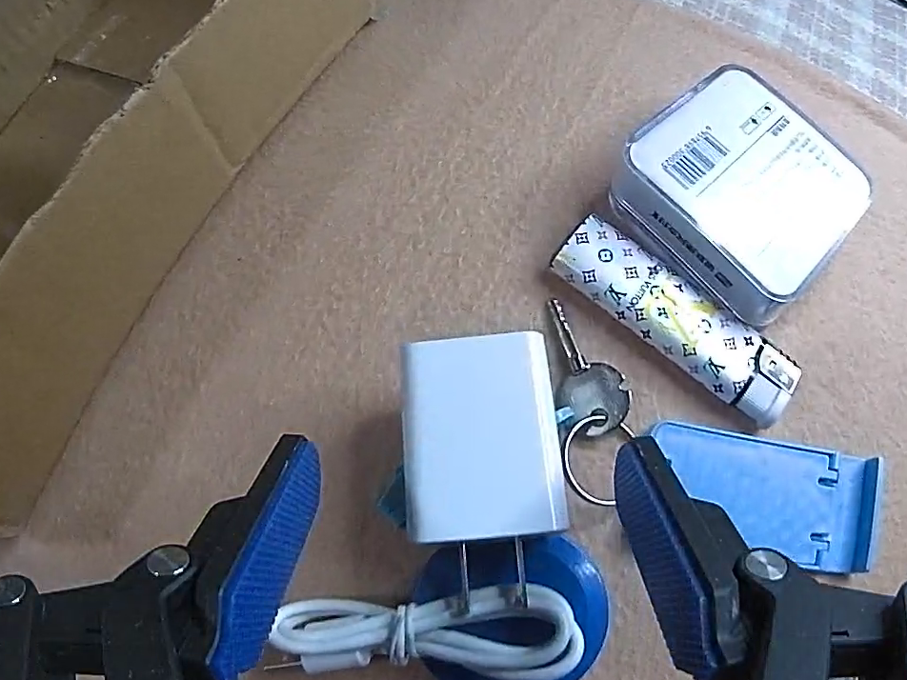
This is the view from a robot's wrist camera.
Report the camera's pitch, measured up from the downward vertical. ~19 deg
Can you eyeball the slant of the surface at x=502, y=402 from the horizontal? ~3 deg
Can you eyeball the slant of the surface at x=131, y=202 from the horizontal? ~86 deg
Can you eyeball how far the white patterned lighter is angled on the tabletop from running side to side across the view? ~41 deg
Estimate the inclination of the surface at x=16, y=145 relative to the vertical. ~89 deg
